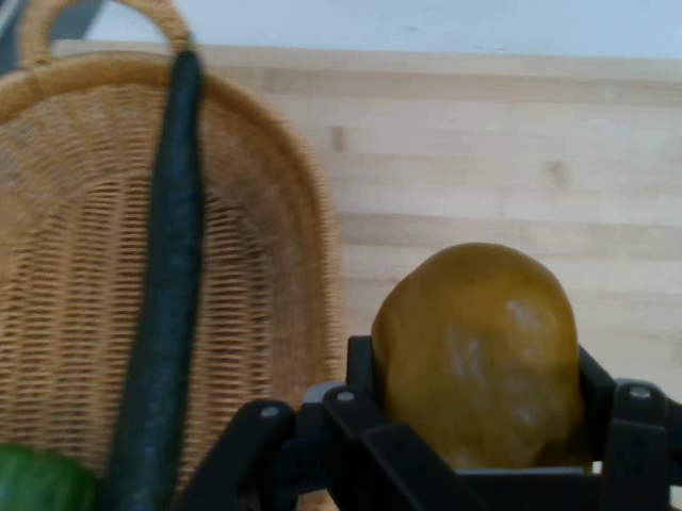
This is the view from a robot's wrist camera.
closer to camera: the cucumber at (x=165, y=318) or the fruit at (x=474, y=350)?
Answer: The fruit.
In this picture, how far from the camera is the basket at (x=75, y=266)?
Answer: About 16.6 in.
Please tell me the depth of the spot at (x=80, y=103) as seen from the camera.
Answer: About 16.6 in.
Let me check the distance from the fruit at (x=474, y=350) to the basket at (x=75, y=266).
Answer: About 13.5 in.
